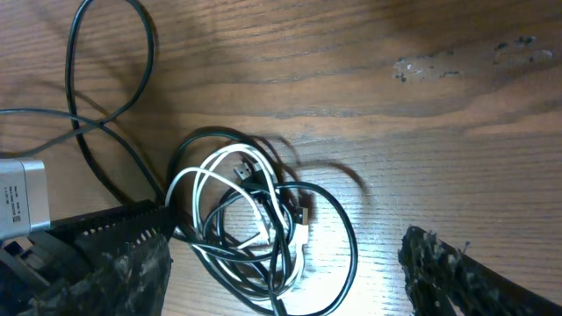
less depth (the surface at (359, 203) vs the surface at (180, 227)): The surface at (359, 203).
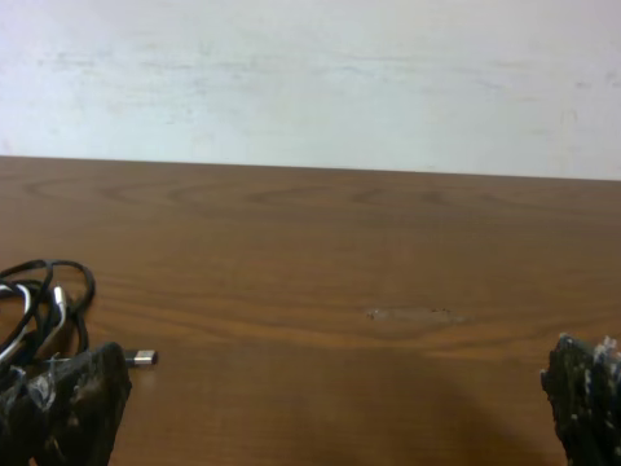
less depth (the surface at (475, 284) vs the surface at (261, 430)): The surface at (261, 430).
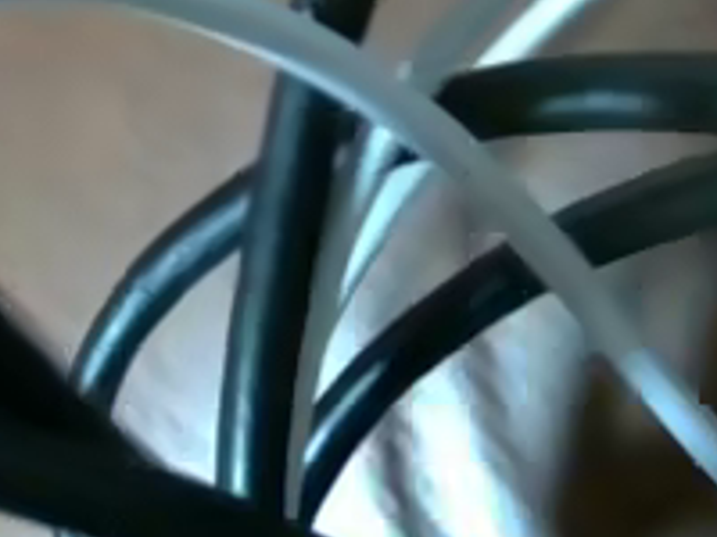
less depth (the surface at (51, 8) vs the surface at (657, 302)): The surface at (657, 302).
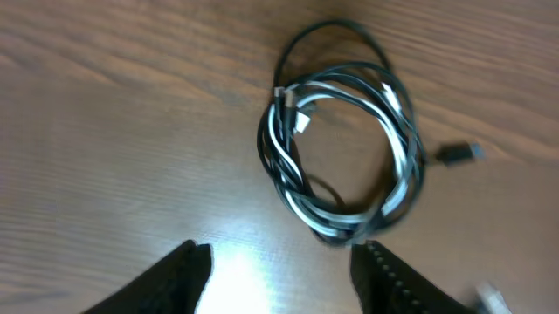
less depth (the surface at (539, 290) vs the surface at (223, 225)): The surface at (223, 225).
